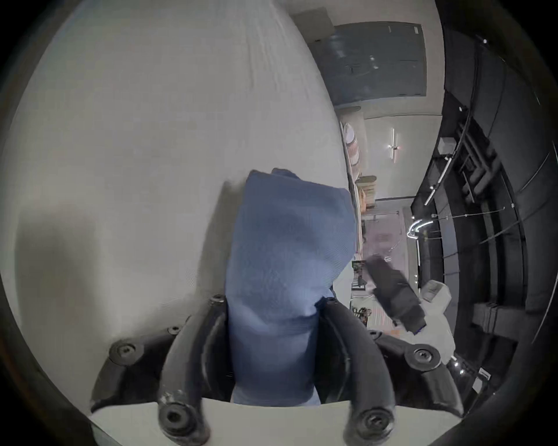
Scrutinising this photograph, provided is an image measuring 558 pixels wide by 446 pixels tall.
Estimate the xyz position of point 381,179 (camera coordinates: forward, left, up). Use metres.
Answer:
(4.188, -3.018, 1.290)

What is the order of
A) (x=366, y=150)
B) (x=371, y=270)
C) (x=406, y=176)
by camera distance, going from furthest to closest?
(x=406, y=176) → (x=366, y=150) → (x=371, y=270)

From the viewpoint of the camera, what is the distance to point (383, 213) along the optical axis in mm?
6253

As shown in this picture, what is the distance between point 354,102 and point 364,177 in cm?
242.9

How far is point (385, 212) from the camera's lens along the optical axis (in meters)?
6.123

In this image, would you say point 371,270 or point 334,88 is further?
point 334,88

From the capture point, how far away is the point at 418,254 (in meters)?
4.676

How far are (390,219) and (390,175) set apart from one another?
303.5 centimetres

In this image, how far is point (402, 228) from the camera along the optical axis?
5.668 m

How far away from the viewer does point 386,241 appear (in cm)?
622.2

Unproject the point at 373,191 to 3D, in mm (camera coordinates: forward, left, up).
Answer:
(4652, -2969, 996)

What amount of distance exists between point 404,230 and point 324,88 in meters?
6.958

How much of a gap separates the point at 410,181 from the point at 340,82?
3.790 m

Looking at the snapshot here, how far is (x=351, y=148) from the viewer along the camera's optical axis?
266.2 centimetres

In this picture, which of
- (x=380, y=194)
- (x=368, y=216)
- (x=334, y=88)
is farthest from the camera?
(x=368, y=216)

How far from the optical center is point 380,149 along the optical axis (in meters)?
3.145

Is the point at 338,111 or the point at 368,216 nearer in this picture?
the point at 338,111

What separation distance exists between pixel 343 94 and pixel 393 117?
1134 mm

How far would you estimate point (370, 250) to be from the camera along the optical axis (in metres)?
6.776

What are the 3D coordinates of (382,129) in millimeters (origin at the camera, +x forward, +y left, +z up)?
(2619, -2130, 1938)

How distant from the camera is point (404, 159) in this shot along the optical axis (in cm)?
321.3

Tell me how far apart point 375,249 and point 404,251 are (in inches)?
55.73

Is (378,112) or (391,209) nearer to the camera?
(378,112)
